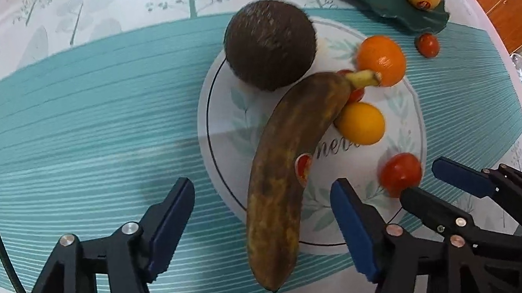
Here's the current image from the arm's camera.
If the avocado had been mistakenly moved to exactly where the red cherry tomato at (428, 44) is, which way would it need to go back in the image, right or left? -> left
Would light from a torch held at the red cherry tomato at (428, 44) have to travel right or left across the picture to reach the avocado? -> left
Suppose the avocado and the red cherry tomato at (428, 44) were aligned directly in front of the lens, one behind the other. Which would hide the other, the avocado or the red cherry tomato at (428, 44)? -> the avocado
